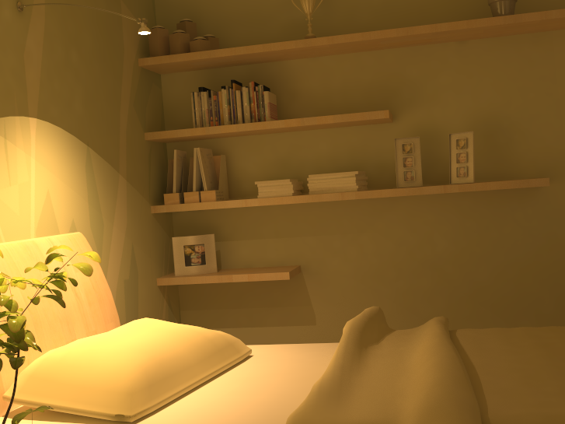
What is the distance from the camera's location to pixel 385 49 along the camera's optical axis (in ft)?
12.4

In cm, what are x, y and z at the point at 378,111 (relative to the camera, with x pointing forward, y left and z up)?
(350, -49, 51)

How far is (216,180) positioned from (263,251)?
19.4 inches

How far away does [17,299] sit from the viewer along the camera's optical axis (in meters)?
2.35

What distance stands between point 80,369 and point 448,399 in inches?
43.4

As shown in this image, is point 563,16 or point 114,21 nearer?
point 563,16

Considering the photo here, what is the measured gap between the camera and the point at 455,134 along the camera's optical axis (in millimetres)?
3556

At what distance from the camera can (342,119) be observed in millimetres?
3547

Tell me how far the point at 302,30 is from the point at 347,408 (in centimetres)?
258

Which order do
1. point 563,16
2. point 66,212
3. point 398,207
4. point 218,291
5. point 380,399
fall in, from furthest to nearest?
point 218,291 > point 398,207 > point 563,16 > point 66,212 > point 380,399

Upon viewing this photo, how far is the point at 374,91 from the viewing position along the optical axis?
380cm

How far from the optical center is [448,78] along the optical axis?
3.71 m

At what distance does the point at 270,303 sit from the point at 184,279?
1.74ft

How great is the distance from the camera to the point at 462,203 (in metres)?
3.72

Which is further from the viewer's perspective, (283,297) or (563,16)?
(283,297)

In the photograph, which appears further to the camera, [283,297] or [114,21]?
[283,297]

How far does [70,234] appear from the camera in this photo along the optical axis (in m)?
2.87

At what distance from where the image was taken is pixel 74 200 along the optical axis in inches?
119

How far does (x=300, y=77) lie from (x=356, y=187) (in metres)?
0.75

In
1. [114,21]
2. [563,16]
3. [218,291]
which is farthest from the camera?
[218,291]

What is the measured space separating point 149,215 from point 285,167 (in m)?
0.80

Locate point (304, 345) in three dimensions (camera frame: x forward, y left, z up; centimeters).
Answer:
(274, -9, -53)

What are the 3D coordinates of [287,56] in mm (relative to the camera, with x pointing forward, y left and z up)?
(3787, -26, 848)
